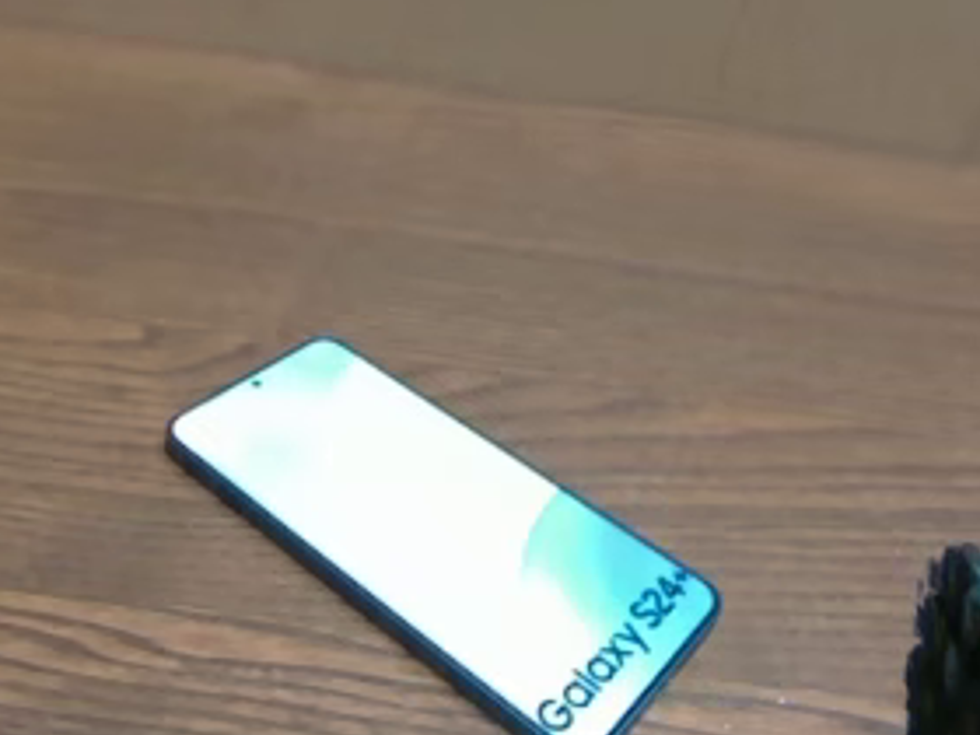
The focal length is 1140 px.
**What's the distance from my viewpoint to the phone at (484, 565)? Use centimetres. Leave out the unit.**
31.5

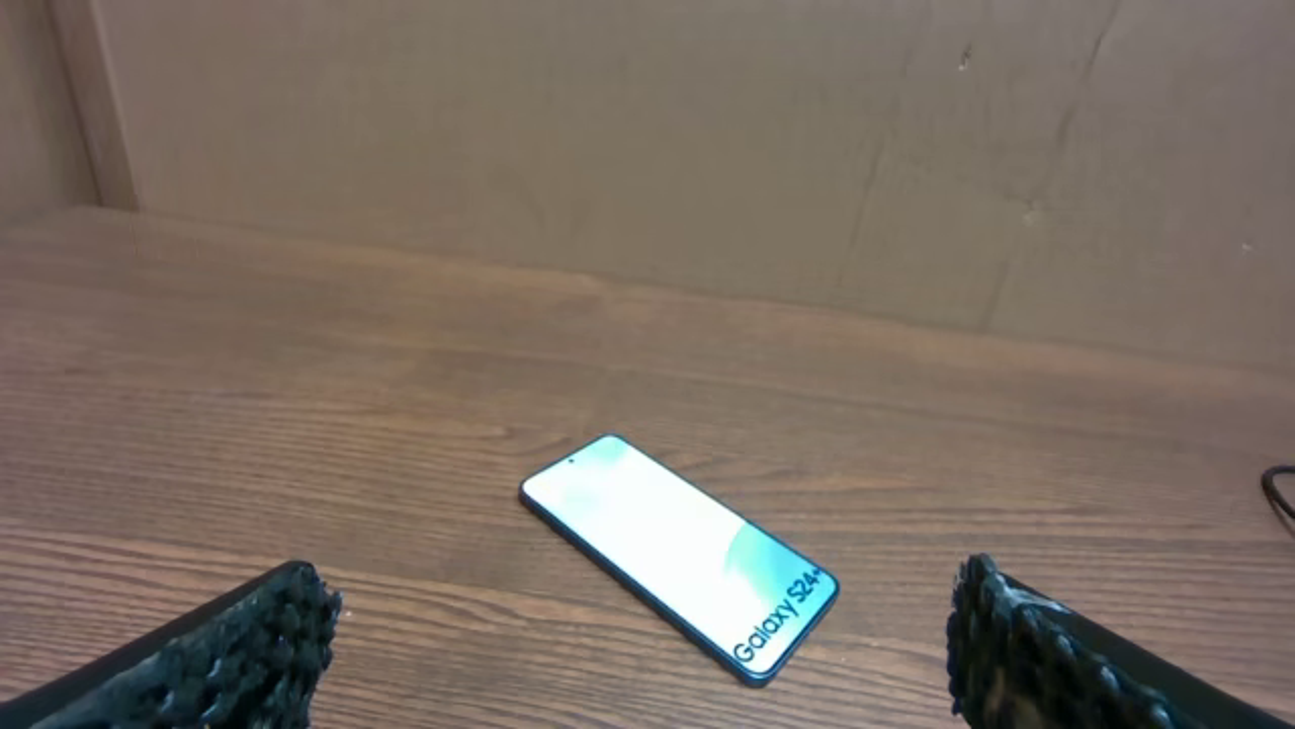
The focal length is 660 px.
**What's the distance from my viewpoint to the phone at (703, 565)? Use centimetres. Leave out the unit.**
31.5

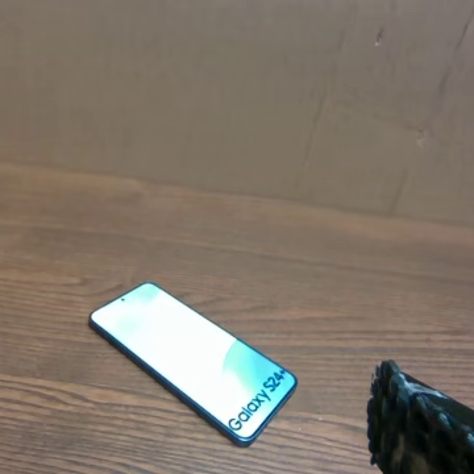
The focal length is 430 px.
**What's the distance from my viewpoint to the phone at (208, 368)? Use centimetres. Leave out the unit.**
31.5

